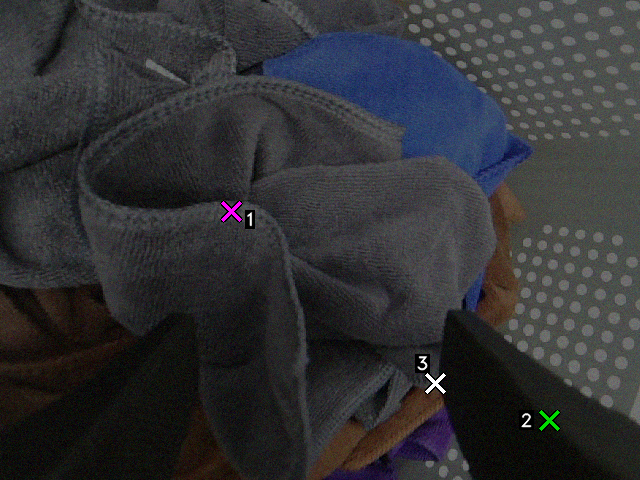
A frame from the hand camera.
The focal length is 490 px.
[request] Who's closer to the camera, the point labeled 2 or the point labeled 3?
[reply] point labeled 2
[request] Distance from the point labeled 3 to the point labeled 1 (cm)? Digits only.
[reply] 10.2
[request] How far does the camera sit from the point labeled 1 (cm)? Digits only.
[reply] 14.7
